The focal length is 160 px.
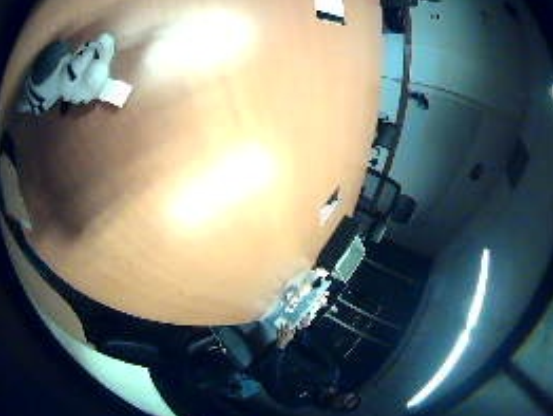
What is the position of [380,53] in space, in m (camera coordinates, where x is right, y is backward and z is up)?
(0.635, -0.494, 0.826)

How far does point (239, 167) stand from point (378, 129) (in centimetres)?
276.9

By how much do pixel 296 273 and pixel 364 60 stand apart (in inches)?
44.03

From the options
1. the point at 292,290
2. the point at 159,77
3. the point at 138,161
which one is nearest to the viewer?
the point at 159,77

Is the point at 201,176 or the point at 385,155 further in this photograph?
the point at 385,155

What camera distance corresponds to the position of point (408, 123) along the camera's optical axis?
1.760 metres

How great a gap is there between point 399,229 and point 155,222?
4.473 metres

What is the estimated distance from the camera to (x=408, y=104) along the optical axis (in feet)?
5.091

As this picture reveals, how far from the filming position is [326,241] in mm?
1146

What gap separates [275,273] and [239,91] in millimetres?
637

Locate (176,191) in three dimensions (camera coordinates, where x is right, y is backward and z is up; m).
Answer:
(-0.131, -0.187, 0.015)

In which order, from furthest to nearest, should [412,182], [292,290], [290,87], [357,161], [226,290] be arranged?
1. [412,182]
2. [292,290]
3. [357,161]
4. [226,290]
5. [290,87]

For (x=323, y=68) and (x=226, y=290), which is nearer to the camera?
(x=323, y=68)

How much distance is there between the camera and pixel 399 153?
220.9 cm

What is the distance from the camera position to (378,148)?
2124 millimetres

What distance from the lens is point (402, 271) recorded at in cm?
352.0

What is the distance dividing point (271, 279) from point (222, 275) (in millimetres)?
324

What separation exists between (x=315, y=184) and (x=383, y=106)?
255.6 cm

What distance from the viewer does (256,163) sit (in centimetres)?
26.6

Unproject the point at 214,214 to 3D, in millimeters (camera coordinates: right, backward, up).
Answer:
(-102, -257, -14)

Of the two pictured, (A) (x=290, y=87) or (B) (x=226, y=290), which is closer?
(A) (x=290, y=87)

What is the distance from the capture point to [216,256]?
1.053 ft

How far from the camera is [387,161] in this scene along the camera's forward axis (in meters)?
2.467
